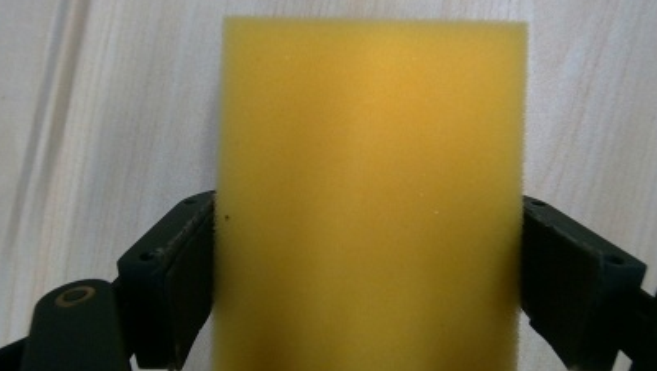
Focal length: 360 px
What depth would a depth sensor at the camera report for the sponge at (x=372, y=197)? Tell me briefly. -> Roughly 7.5 cm from the viewpoint.
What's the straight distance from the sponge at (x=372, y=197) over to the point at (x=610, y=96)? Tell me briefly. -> Approximately 9.6 cm.
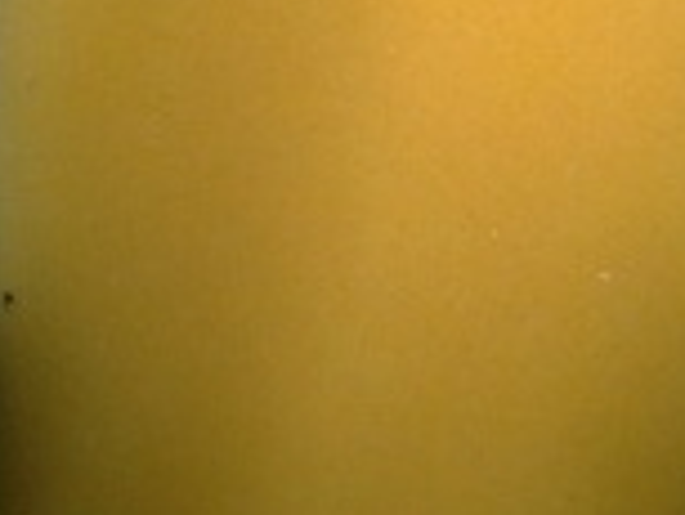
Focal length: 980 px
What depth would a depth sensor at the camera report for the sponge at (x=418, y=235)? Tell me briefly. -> Roughly 7.3 cm from the viewpoint.
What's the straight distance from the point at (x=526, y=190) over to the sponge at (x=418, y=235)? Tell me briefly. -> Approximately 0.9 cm.
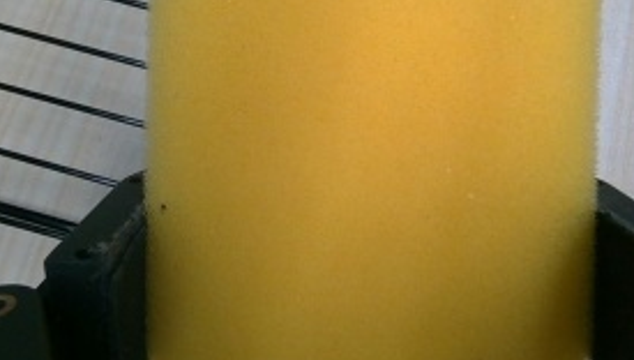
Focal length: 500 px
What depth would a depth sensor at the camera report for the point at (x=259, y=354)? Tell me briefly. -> Roughly 7.7 cm from the viewpoint.
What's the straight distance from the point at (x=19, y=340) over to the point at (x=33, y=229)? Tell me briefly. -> Approximately 12.6 cm.
